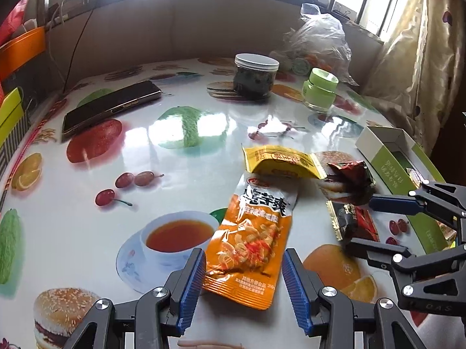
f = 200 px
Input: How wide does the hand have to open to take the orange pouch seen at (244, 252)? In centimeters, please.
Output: 5.3 centimeters
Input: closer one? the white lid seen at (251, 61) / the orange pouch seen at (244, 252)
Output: the orange pouch
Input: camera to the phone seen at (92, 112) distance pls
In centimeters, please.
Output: 20.6 centimeters
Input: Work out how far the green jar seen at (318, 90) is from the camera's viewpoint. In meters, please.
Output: 0.269 meters
